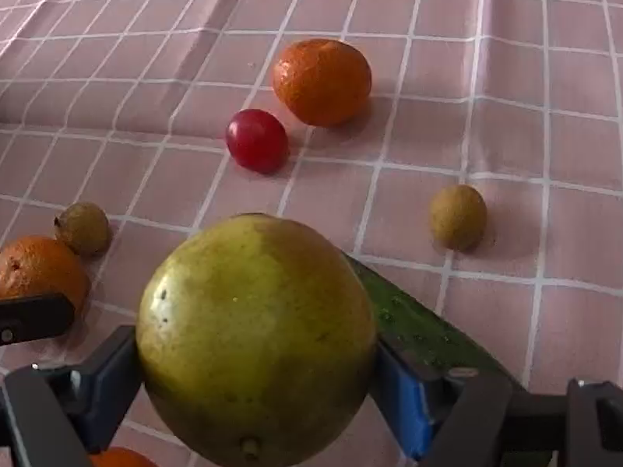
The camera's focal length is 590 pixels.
Determine the physical width of the tangerine at [320, 78]. Use a full sentence. -> The real-world width of the tangerine at [320, 78] is close to 4.6cm.
How wide is the cherry tomato at [255, 138], so I know how far to open the claw? Use a full sentence. -> The real-world width of the cherry tomato at [255, 138] is close to 3.1cm.
Could you check which is nearer to the camera, the yellow-green round fruit at [255, 320] or the small brown fruit at [459, 211]? Use a full sentence. -> The nearer to the camera, of the yellow-green round fruit at [255, 320] and the small brown fruit at [459, 211], is the yellow-green round fruit.
How far are the cherry tomato at [255, 138] and the small brown fruit at [459, 211] from each other? Use a full sentence. -> As the crow flies, the cherry tomato at [255, 138] to the small brown fruit at [459, 211] is 10.0cm.
So how far away from us is the tangerine at [320, 78] in this picture? Use a full sentence. -> Seen from the camera, the tangerine at [320, 78] lies at a depth of 26.0cm.
